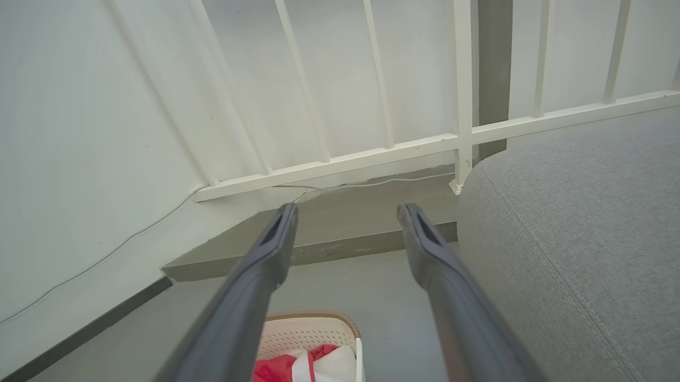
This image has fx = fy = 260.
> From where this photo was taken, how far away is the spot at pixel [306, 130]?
Roughly 98.7 cm from the viewpoint.
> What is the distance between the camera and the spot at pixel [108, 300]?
The depth is 74.7 cm.
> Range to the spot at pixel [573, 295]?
It's 21.6 cm away.
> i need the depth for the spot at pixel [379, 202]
85.1 cm from the camera.
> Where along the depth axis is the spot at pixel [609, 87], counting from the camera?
The camera is 63.9 cm from the spot at pixel [609, 87].
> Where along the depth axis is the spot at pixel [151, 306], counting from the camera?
It's 78.9 cm away.
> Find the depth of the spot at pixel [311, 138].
It's 99.7 cm away.
